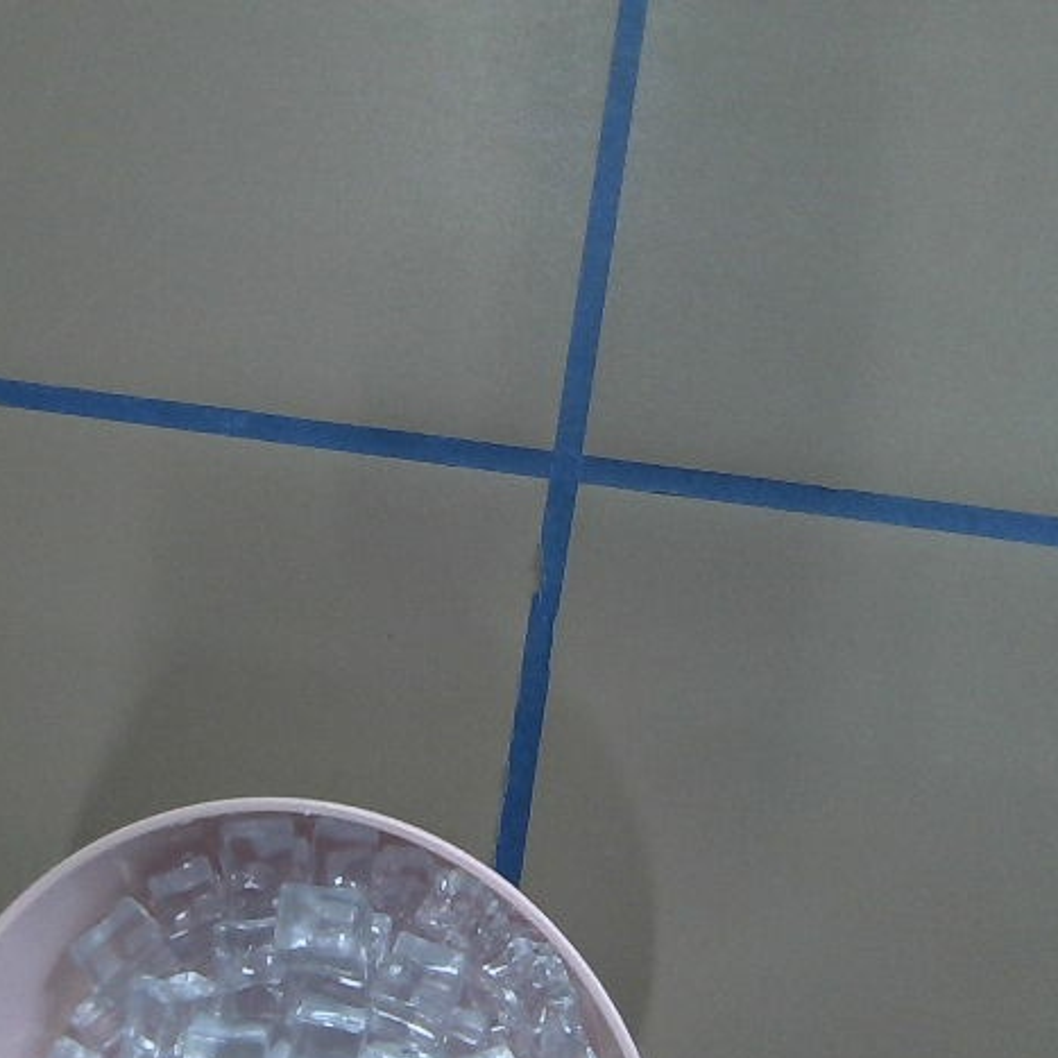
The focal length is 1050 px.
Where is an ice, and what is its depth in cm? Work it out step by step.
Position in the image: (123, 941)
Endpoints: (94, 982), (156, 927)
Apparent size = sqrt((156 - 94)**2 + (982 - 927)**2) = 83 px
True size ~ 2.5 cm
Distance = focal length * true size / apparent size = 1050 * 2.5 / 83 = 31.6 cm
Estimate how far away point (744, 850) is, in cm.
35.6
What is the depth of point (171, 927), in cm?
32.5
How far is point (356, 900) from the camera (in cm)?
29.8
